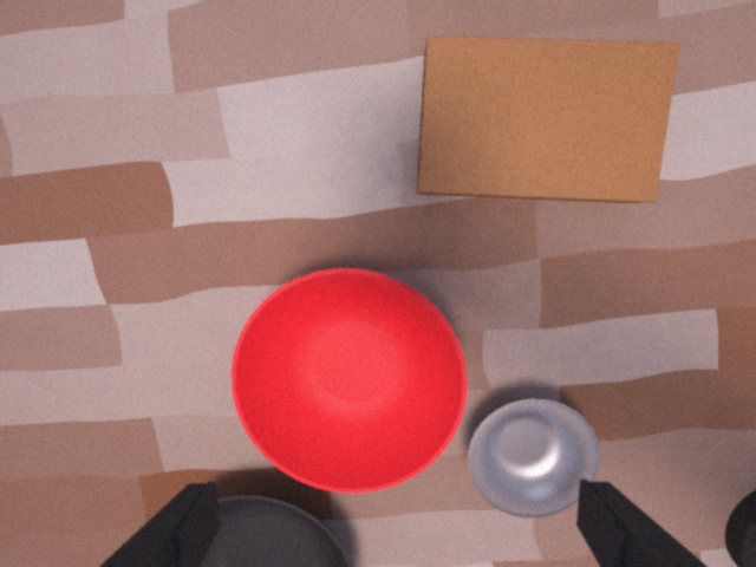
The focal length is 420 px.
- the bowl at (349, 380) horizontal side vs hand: Left.
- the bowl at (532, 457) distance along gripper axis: 21.5 cm.
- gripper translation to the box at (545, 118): Right: 9.4 cm, up: 11.7 cm and forward: 19.1 cm.
